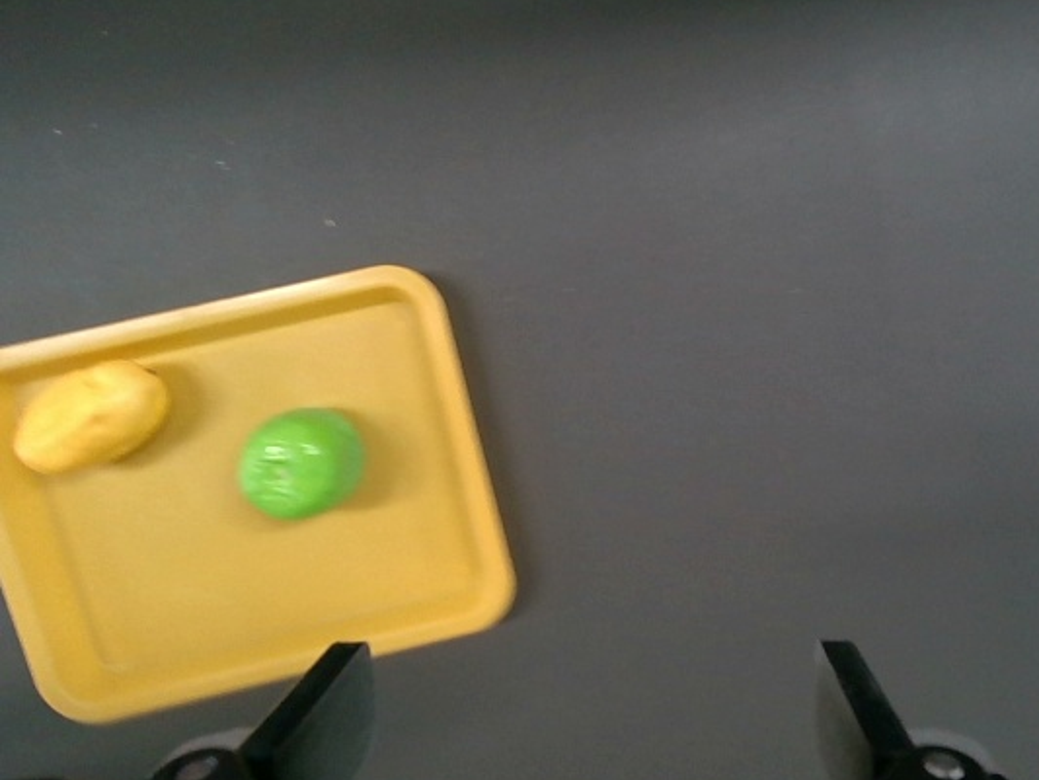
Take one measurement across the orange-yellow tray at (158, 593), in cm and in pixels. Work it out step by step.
Physical span ≈ 26.9 cm
Opposite edges: (191, 308), (281, 678)
Span in the image = √((281 − 191)² + (678 − 308)²) = 381 px
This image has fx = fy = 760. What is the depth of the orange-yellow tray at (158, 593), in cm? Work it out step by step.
Depth = focal length × physical span / span in the image = 760 × 26.9 / 381 = 53.7 cm
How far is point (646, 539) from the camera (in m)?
0.57
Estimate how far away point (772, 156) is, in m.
0.55
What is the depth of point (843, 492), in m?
0.58
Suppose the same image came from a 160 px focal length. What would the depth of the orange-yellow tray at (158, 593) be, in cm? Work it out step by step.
Depth = focal length × physical span / span in the image = 160 × 26.9 / 381 = 11.3 cm
